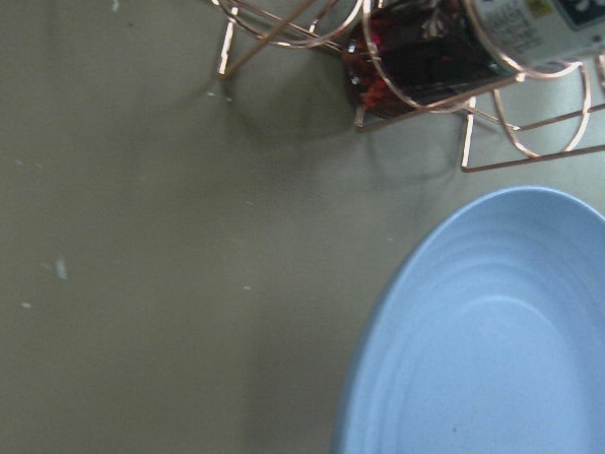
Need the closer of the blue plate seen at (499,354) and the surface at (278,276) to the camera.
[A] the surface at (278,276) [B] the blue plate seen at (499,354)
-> [B] the blue plate seen at (499,354)
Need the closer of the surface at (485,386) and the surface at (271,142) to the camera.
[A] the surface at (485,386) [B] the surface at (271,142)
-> [A] the surface at (485,386)
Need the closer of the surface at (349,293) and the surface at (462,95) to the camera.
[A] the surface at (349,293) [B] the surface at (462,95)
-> [B] the surface at (462,95)
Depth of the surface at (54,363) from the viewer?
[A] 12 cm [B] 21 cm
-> [B] 21 cm
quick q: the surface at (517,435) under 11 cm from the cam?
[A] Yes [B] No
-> [B] No
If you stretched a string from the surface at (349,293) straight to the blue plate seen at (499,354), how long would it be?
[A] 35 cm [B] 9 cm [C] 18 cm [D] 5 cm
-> [B] 9 cm
